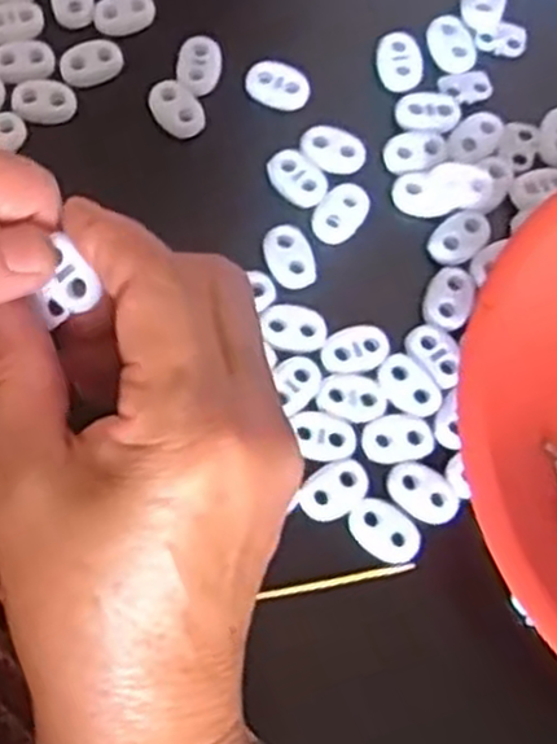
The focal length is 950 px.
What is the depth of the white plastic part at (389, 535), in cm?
29.3
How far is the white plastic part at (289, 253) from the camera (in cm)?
31.8
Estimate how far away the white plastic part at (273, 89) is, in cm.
33.7
